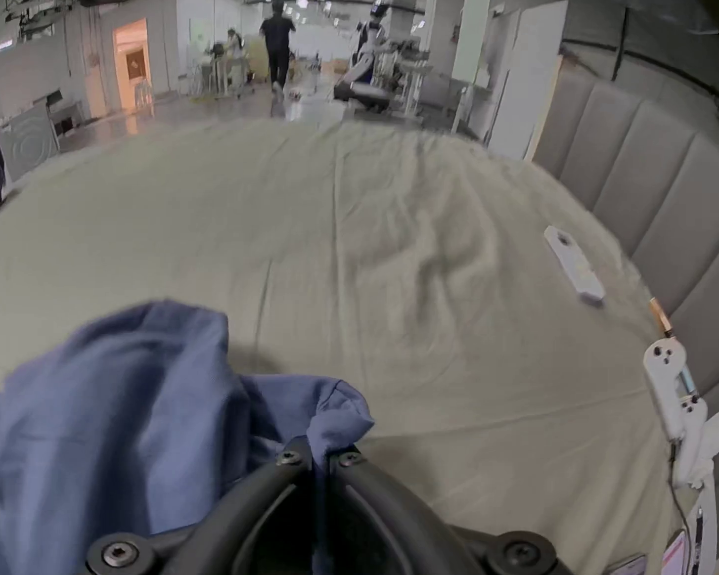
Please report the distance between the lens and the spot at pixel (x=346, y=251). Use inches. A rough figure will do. ~11 in.
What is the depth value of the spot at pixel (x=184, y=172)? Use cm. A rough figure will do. ~37 cm.
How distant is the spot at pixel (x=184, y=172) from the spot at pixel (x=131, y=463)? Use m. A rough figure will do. ~0.43 m.
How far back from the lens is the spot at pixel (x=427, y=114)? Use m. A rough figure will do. ~3.82 m.
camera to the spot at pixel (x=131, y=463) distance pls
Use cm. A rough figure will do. ~9 cm.
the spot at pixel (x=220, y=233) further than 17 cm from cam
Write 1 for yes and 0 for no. 1
